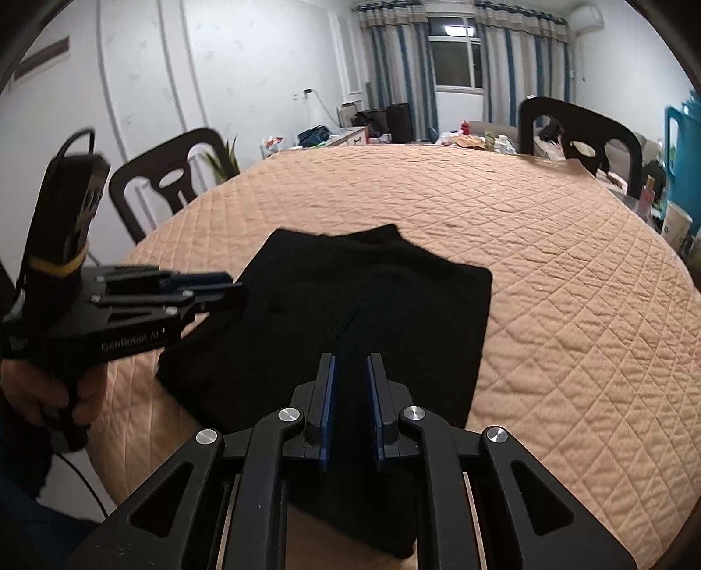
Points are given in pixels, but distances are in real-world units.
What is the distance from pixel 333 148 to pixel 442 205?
45.9 cm

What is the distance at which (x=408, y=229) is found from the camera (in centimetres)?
28.7

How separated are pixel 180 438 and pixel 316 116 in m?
3.029

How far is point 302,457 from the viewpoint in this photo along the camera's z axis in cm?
6.2

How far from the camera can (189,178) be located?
0.651 m

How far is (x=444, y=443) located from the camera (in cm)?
6.2

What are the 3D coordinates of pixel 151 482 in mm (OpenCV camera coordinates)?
(-49, 47, 41)

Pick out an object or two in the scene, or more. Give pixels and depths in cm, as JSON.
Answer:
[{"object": "quilted cover", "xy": [526, 263], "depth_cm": 21.8}]

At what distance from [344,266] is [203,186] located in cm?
180.6

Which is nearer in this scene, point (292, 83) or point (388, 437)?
point (388, 437)

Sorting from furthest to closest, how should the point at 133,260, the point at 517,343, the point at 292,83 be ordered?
the point at 292,83 > the point at 133,260 > the point at 517,343

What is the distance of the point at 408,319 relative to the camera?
163 mm

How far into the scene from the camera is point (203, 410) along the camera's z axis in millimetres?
137

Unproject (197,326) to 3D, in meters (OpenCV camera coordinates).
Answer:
(-0.116, 0.025, 0.184)

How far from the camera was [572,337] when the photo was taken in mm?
151

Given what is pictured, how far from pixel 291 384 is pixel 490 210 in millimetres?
309

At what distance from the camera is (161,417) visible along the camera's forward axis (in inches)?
5.91

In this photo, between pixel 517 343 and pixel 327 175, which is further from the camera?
pixel 327 175
